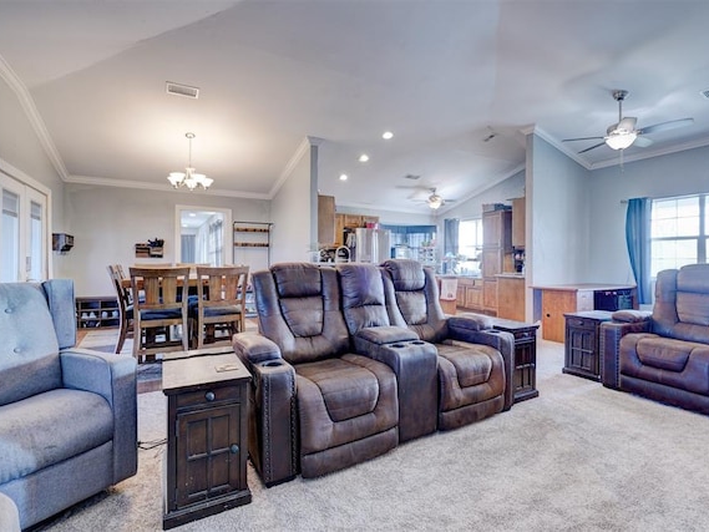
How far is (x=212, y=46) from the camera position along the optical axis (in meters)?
3.87

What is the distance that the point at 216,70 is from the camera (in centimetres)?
426

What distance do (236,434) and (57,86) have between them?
5002mm

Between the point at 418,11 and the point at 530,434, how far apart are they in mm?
3730

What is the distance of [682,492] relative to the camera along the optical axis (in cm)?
190

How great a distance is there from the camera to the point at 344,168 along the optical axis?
7.43 metres

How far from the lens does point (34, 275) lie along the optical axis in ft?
17.2

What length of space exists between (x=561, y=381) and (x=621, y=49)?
353 centimetres

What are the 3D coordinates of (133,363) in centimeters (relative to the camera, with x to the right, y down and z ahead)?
(-118, 52, 201)

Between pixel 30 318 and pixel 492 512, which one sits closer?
pixel 492 512

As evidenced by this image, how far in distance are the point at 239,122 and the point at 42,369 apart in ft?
14.2

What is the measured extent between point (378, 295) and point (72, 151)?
6.02 metres

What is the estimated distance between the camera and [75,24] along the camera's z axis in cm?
345

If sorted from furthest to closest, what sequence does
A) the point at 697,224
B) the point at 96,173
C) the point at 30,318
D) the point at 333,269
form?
the point at 96,173 → the point at 697,224 → the point at 333,269 → the point at 30,318

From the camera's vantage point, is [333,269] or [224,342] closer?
[333,269]

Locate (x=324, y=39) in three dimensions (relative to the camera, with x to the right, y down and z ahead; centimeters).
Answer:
(-30, -233, 380)

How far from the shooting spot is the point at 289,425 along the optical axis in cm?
203

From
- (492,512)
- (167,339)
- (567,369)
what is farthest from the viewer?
(167,339)

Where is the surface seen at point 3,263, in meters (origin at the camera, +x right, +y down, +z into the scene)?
(-3.82, -0.03, 4.13)

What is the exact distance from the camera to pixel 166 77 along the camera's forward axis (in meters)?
4.37

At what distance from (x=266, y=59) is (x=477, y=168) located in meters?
5.40

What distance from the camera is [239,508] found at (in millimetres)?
1830
